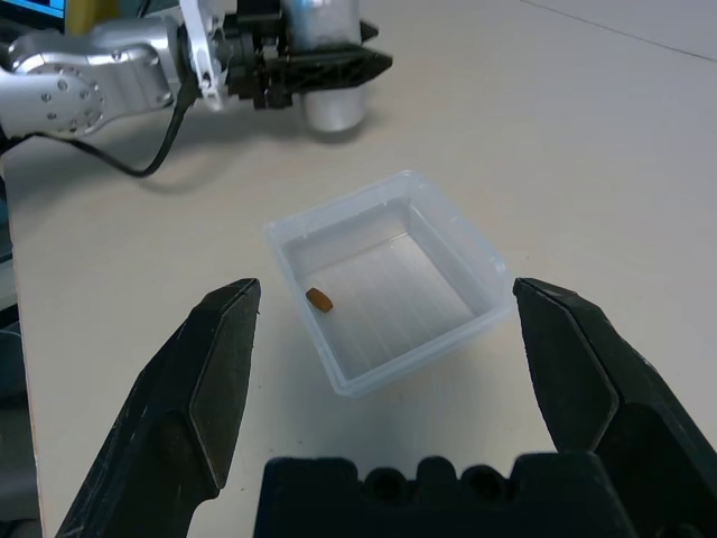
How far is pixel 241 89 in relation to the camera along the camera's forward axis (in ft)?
1.088

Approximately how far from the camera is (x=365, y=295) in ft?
0.993

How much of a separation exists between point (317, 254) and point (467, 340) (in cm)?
12.0

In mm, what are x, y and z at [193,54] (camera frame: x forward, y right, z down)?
(306, -109, -148)

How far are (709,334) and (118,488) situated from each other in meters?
0.308

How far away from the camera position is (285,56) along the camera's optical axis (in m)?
0.319

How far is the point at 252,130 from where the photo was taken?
0.451 m

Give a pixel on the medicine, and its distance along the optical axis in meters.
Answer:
(322, 298), 0.295 meters

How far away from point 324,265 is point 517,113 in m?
0.249

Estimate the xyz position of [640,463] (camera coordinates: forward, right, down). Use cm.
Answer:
(7.6, 5.1, 3.4)

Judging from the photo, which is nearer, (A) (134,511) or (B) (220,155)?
(A) (134,511)

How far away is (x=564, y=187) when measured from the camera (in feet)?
1.132

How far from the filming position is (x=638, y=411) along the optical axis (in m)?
0.075

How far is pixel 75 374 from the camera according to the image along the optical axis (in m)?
0.281

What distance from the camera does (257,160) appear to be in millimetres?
414

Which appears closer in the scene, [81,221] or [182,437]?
[182,437]

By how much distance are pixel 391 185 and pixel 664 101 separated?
0.967 ft

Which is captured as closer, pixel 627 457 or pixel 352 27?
pixel 627 457
